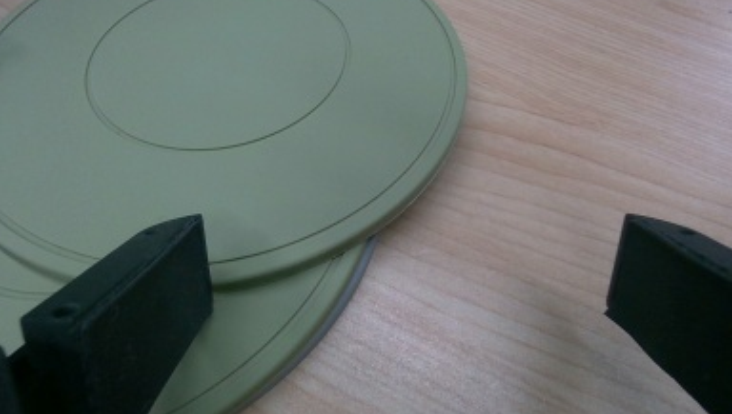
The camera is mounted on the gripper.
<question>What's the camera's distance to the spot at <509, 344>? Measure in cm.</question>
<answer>~10.6 centimeters</answer>
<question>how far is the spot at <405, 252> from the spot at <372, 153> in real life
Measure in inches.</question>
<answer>~1.2 inches</answer>
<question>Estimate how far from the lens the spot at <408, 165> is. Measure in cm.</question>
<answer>~11.7 centimeters</answer>
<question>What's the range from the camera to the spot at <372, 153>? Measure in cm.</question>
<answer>~12.0 centimeters</answer>
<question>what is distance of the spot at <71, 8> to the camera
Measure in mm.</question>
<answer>~132 millimeters</answer>
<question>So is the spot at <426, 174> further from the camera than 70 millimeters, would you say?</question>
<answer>yes</answer>
